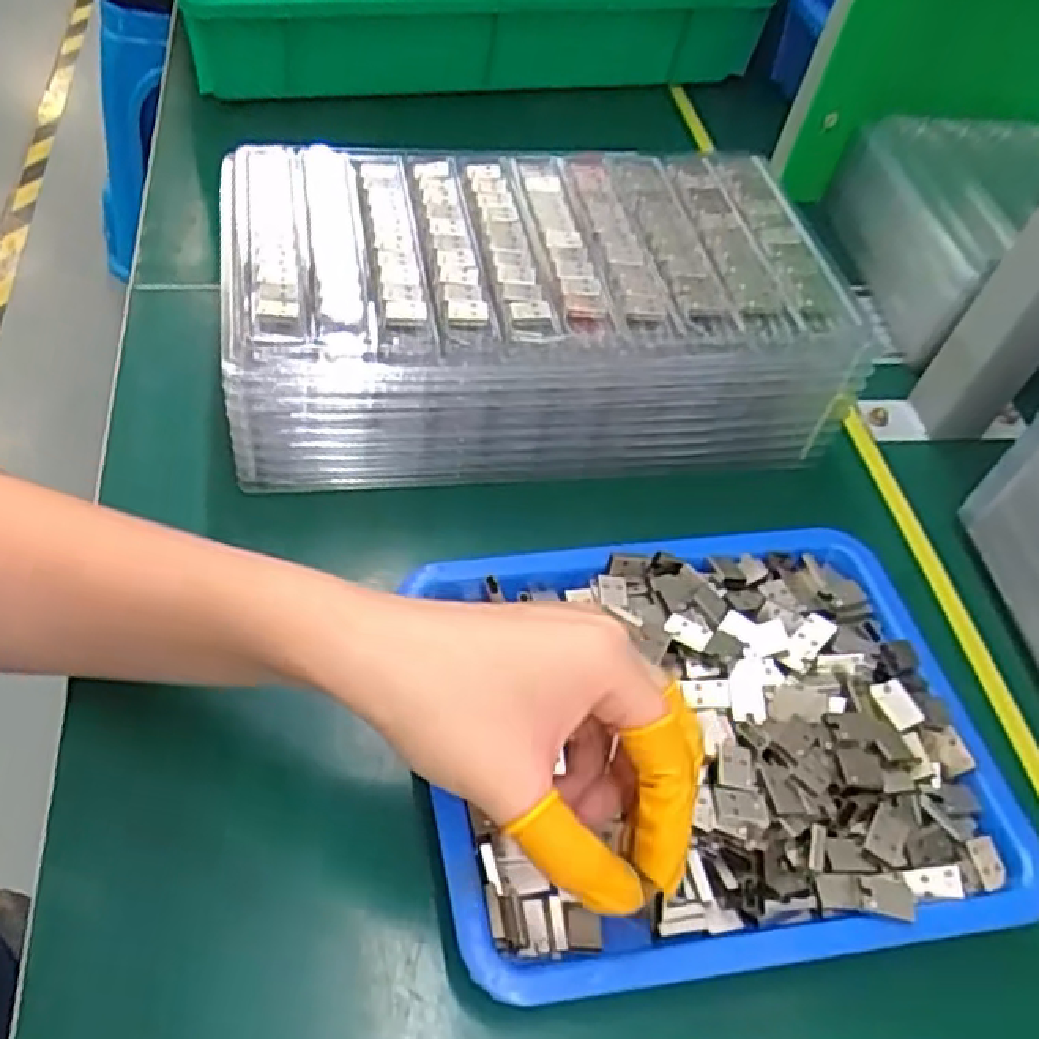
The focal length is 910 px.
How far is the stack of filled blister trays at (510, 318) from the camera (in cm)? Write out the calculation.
Edges: (220, 326), (875, 326)
Physical size ≈ 33.9 cm
Size in the image = 875 - 220 = 655 px
Distance = focal length * physical size / size in the image = 910 * 33.9 / 655 = 47.1 cm
